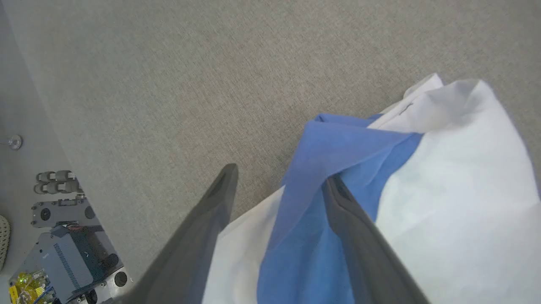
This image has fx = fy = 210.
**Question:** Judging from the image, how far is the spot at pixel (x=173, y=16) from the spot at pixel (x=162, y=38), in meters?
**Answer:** 0.022 meters

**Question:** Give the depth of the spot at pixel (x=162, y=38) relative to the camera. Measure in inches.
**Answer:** 6.8 inches

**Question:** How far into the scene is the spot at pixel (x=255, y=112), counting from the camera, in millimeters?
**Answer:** 157 millimeters

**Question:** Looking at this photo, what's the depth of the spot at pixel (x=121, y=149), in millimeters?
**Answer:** 166 millimeters

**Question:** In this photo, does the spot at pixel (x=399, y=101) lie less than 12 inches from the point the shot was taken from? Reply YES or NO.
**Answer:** YES

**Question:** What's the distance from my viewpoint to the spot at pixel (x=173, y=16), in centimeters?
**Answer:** 17.6 centimeters

